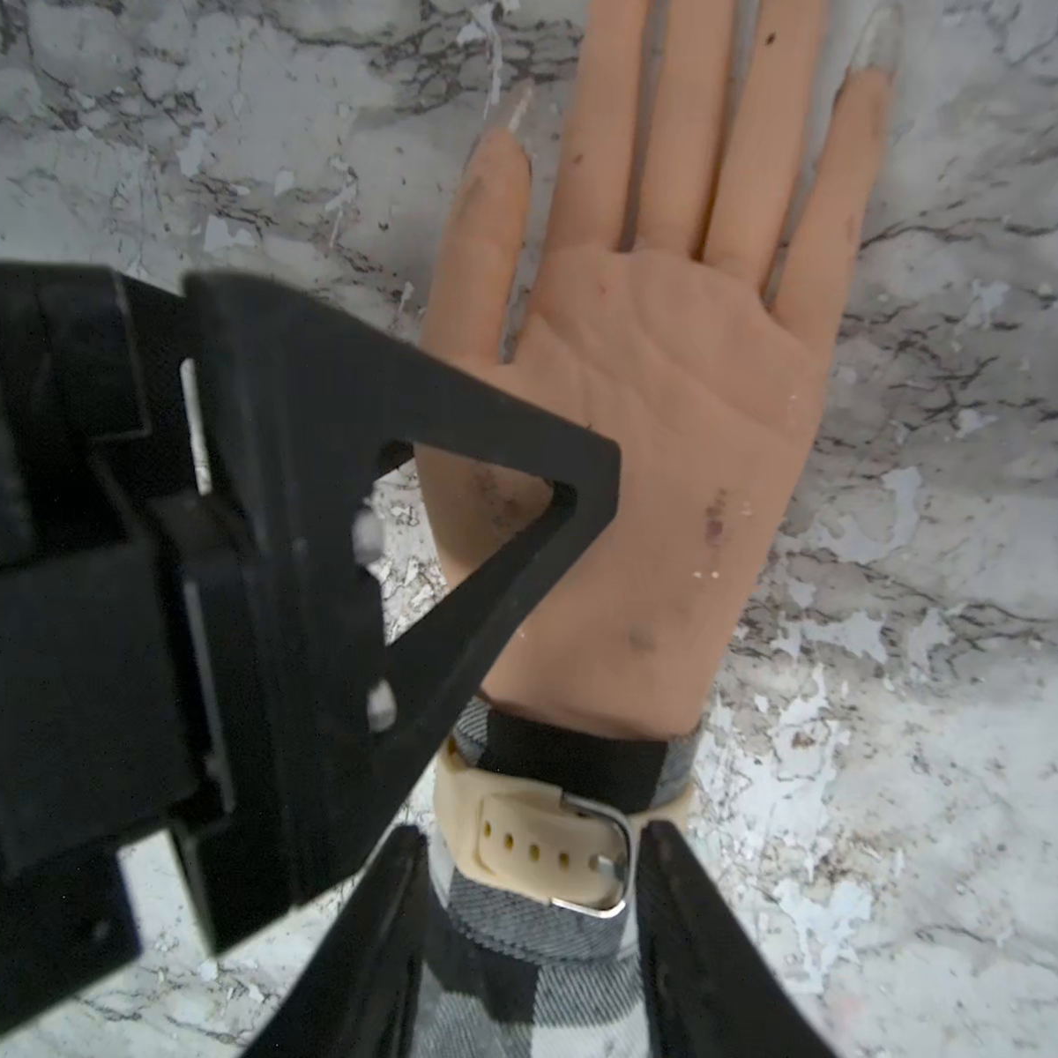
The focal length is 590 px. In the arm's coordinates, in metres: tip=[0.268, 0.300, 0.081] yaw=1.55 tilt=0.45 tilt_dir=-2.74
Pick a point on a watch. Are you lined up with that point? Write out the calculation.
Watch: at (489, 830)
Going straight down, the gripper lands at: (568, 703)
Gap right in the image ≈ -0.010 m
Gap up in the image ≈ -0.007 m
Image right, in the arm's axes = (cos(yaw), sin(yaw)) = (cos(1.55), sin(1.55)) = (0.021, 1.000)
Image up, in the arm's axes = (-sin(yaw), cos(yaw)) = (-1.000, 0.021)
Move = gap right × image right + gap up × image up = -0.010 × (0.021, 1.000) + (-0.007) × (-1.000, 0.021) = (0.007, -0.010) m
Goal = tip + move = (0.268, 0.300) + (0.007, -0.010) = (0.275, 0.290) m
Length of the move = √(0.007² + (-0.010)²) = 0.012 m
Lined up (within 0.02 m)? 0.012 < 0.02, so yes
